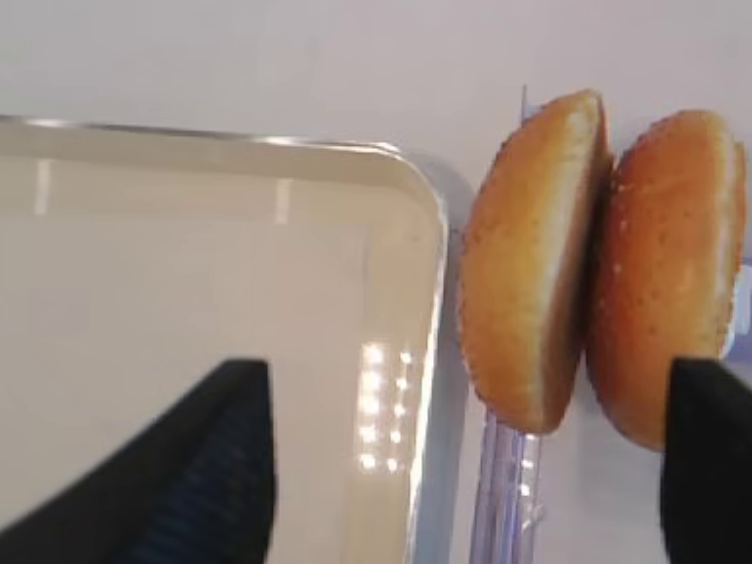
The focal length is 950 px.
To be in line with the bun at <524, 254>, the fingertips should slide 13 millimeters right.
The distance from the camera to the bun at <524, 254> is 219 millimeters.
